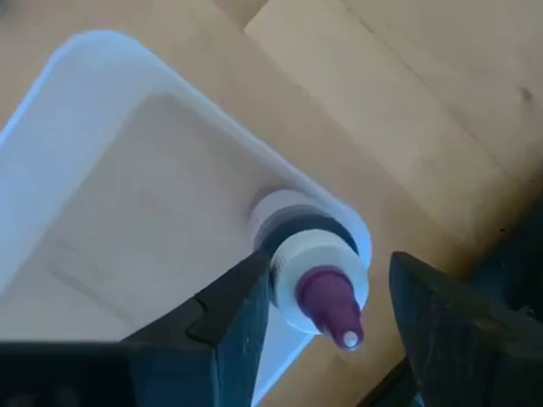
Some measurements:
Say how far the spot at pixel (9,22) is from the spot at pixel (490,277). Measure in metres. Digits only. 0.263
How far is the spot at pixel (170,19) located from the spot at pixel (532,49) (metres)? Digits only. 0.181
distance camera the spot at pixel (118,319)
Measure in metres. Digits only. 0.202
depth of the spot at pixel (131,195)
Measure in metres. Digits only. 0.190
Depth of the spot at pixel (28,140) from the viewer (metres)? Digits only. 0.184
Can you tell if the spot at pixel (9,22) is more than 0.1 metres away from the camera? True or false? True
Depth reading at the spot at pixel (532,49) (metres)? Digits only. 0.177
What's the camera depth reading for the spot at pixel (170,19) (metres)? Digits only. 0.174
